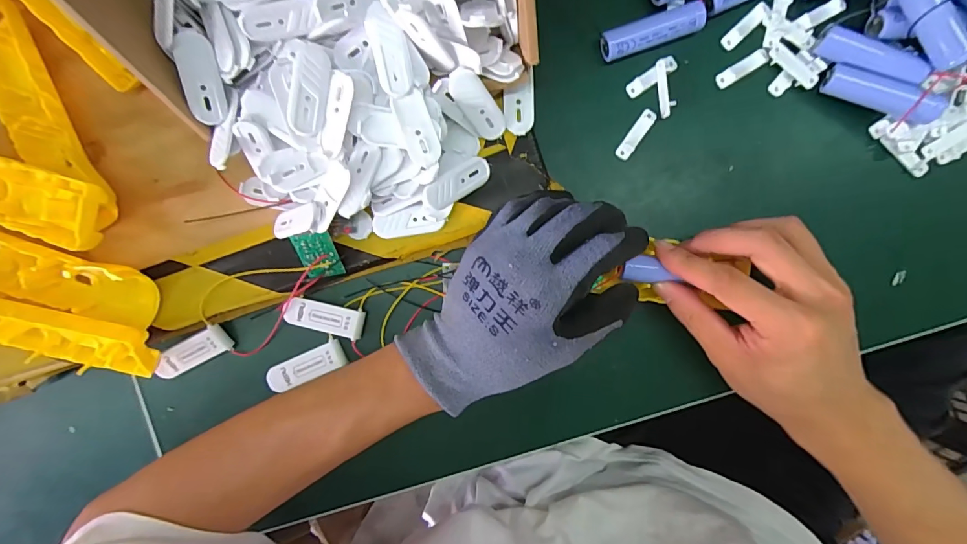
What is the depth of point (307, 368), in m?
0.306
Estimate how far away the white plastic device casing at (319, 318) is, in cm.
30.6
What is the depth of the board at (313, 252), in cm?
28.6
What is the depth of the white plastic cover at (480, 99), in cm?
27.1
